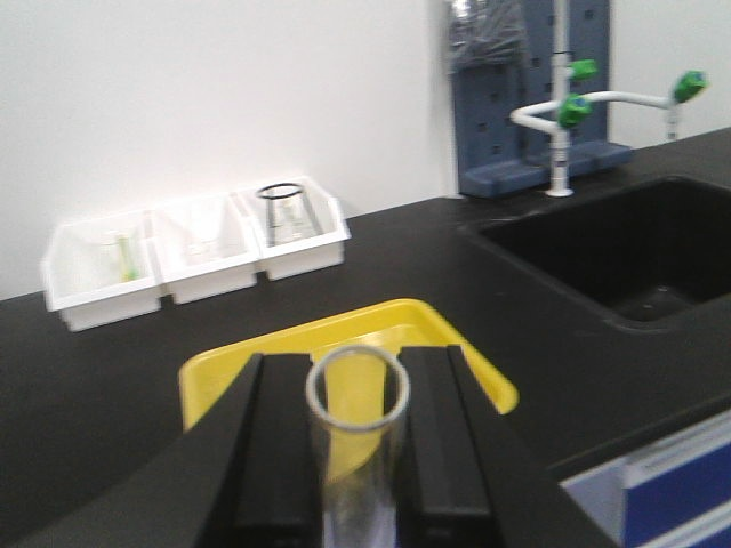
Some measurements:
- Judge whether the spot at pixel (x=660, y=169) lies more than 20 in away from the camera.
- Yes.
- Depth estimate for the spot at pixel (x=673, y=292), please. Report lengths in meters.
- 1.282 m.
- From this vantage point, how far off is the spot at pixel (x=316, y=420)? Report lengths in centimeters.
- 9.9 cm.
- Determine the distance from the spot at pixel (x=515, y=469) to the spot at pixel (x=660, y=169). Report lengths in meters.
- 1.389 m.
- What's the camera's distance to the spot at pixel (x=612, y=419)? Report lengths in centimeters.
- 59.3 cm.
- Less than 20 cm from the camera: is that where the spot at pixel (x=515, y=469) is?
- Yes.
